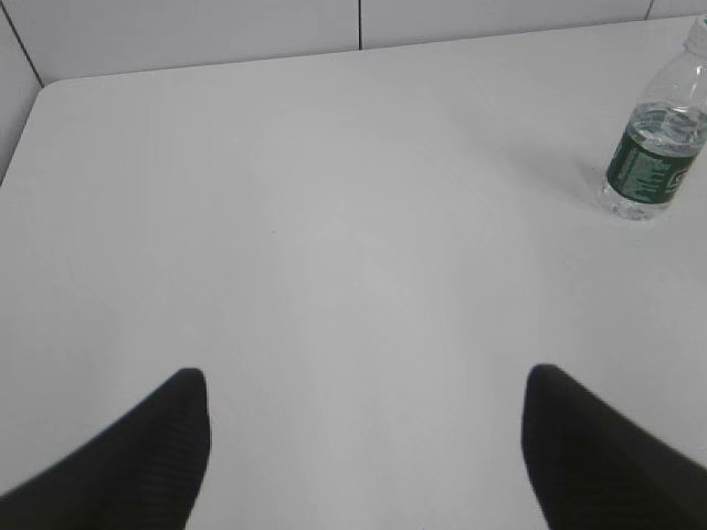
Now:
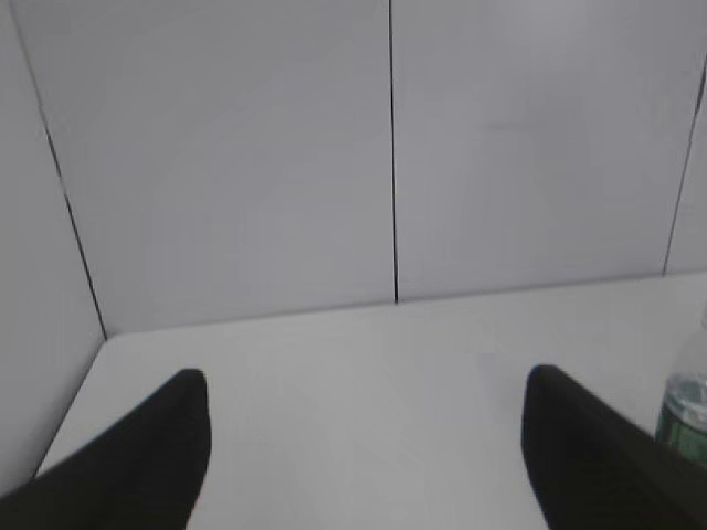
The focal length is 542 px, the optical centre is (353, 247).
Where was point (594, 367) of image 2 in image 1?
[560, 111]
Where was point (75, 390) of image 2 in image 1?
[17, 138]
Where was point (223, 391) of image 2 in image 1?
[176, 138]
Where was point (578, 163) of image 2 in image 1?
out of view
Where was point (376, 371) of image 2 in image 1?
[337, 118]
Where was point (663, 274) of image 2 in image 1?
[645, 19]
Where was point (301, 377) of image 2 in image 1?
[258, 124]
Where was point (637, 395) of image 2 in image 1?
[598, 137]
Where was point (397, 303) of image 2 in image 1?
[360, 49]
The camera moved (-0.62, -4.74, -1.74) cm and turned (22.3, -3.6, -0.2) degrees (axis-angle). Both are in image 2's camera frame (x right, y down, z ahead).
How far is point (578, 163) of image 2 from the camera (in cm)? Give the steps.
Match in image 1: out of view, so can't triangulate
Depth ≈ 70.8 cm
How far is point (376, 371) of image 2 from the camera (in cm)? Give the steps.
Match in image 1: (337, 118)
Lens distortion: small
Without the rotation = (337, 118) rotated by (-22.3, 3.6, 0.2) degrees = (372, 332)
Parallax in y = 332 - 371 = -39 px
Pixels from centre = 332 - 247 = 85 px
Depth = (focal length × move down - pixels from centre × move ahead) / parallax = (542 × (-4.74) - 85 × (-1.74)) / (-39) = (-2569.08 - (-147.9)) / (-39) = -2421.18 / (-39) = 62.1 cm
